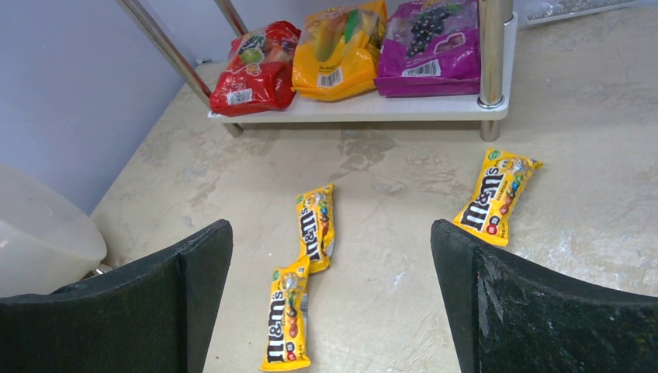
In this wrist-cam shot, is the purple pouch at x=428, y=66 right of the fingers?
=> yes
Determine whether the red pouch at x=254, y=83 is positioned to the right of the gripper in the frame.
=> no
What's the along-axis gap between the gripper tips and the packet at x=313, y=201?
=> 8.0 inches
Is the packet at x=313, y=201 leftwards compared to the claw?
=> yes
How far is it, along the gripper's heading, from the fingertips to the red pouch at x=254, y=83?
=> 15.0 inches
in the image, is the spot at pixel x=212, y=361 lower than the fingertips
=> yes
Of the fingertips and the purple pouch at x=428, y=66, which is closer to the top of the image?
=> the purple pouch at x=428, y=66
